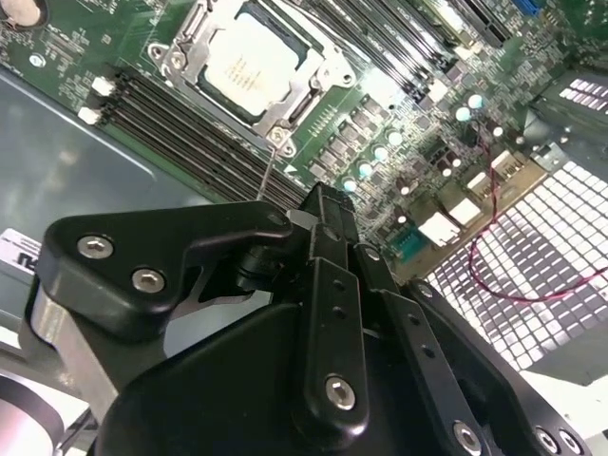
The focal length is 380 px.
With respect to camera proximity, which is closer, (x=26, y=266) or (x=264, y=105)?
(x=264, y=105)

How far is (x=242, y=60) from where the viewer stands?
207mm

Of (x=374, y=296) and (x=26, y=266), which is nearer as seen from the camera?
(x=374, y=296)

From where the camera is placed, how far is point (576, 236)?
177 millimetres

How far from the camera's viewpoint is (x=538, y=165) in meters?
0.220

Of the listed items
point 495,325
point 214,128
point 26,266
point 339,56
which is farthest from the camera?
point 26,266

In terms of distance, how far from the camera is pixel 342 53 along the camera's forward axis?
21.1cm

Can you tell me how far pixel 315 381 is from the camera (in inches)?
2.53

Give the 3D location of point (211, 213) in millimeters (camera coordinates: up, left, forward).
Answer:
(3, 25, 102)

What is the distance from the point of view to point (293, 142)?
0.240 m

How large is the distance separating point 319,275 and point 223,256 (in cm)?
2.7

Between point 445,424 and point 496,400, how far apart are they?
35mm

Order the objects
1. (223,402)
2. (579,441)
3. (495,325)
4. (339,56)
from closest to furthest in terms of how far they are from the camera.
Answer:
(223,402) → (579,441) → (495,325) → (339,56)

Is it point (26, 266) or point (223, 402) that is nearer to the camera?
point (223, 402)

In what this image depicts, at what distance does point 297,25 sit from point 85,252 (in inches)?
7.02

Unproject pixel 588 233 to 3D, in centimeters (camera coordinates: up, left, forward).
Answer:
(-0.4, -13.3, 17.3)

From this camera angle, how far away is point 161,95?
0.735 feet

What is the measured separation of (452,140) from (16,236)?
1.047ft

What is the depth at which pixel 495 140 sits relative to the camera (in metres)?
0.233

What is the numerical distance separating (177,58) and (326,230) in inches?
5.85

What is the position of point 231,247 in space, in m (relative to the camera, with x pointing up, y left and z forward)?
(-0.006, 0.019, 0.101)

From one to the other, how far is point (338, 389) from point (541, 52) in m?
0.232

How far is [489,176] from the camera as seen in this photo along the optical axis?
0.234 meters
